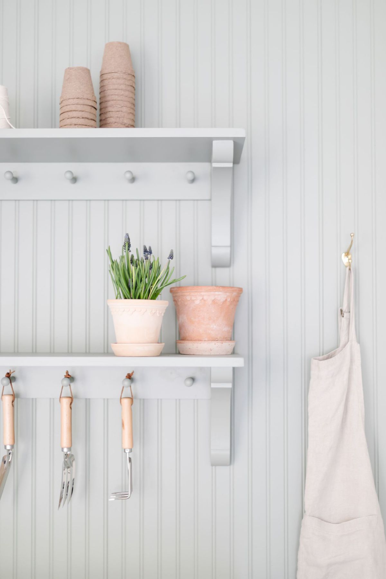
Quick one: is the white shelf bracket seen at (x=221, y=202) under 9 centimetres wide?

Yes.

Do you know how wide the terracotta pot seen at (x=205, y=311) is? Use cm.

12.9 centimetres.

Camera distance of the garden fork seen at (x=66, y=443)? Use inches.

67.2 inches.

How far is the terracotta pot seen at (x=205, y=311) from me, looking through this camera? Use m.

1.662 metres.

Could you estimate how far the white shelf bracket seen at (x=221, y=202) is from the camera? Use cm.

172.1 centimetres.

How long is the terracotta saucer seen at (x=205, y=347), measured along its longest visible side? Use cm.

12.1 centimetres.

